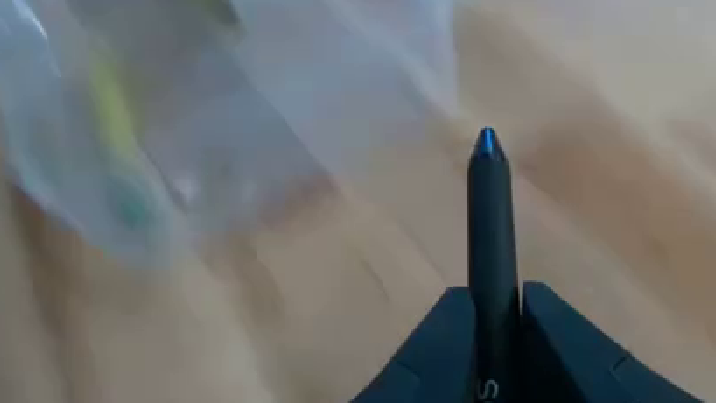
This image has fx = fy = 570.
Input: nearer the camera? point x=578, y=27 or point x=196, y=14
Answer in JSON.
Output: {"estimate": "point x=578, y=27"}
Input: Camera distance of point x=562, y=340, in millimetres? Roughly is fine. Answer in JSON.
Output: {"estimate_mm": 76}
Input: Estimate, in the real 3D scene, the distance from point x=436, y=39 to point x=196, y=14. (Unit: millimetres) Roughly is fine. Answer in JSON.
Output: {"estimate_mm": 114}
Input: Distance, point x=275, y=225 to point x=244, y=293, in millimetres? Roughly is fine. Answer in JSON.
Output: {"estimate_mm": 24}
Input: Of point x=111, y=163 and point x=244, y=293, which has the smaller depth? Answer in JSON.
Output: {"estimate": "point x=244, y=293"}
